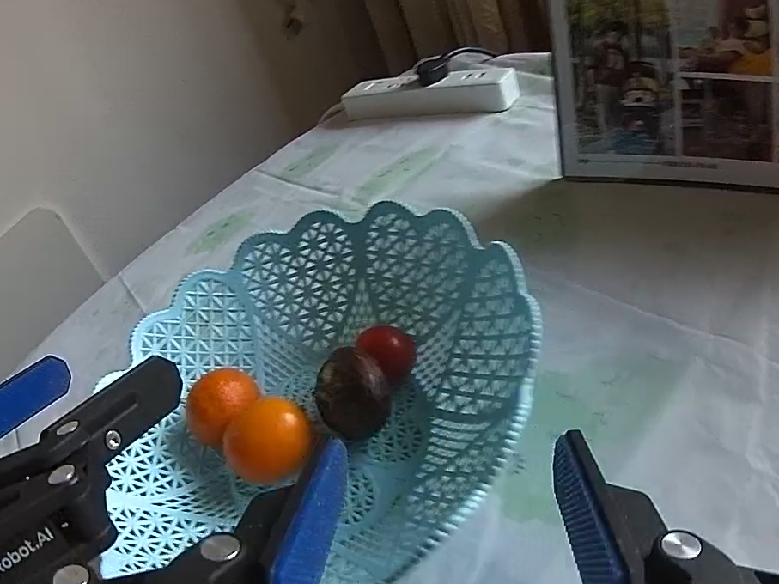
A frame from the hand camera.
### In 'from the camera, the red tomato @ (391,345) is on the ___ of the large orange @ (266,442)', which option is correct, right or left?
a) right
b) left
a) right

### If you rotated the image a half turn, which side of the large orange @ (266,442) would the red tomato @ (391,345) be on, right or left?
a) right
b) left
b) left

